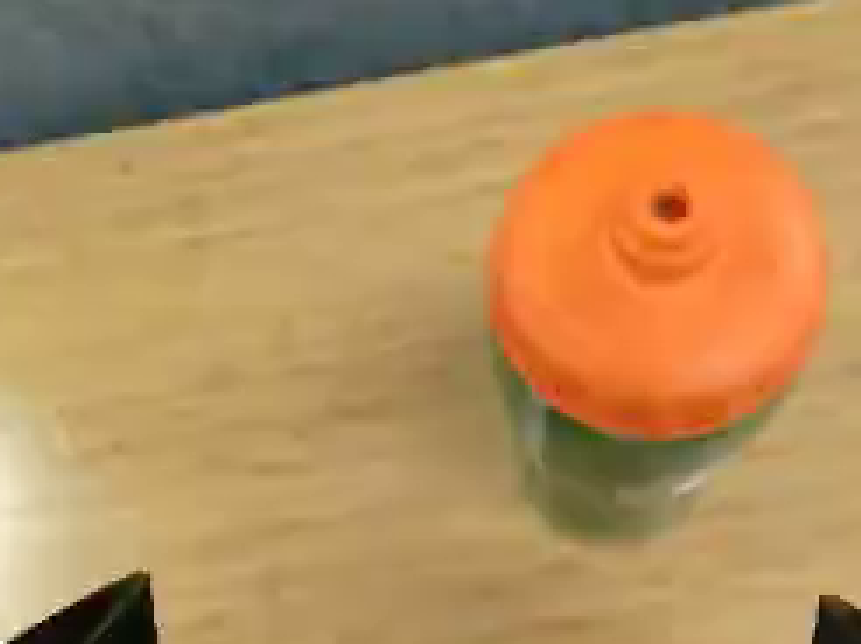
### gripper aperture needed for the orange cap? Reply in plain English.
roughly 67 mm

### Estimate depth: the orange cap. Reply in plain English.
162 mm or so.

